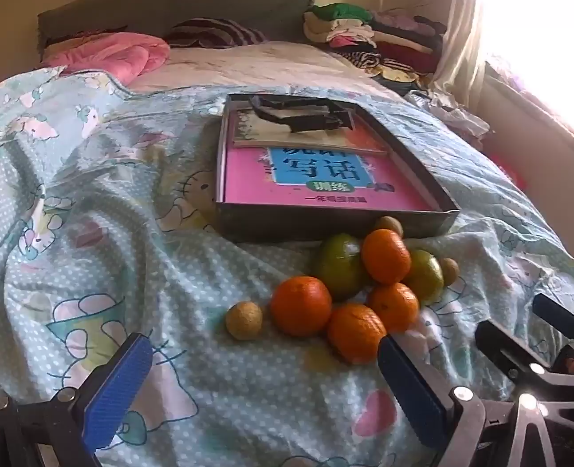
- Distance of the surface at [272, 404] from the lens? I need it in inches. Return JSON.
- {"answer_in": 5.4}
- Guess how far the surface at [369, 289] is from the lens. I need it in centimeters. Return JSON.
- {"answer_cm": 19.6}
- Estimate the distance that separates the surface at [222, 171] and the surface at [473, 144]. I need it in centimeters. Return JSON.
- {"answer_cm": 155.7}
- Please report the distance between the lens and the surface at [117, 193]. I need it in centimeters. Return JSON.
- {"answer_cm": 22.0}
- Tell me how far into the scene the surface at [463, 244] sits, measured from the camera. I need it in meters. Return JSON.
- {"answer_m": 0.231}
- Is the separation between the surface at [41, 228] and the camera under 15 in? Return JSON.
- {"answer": true}
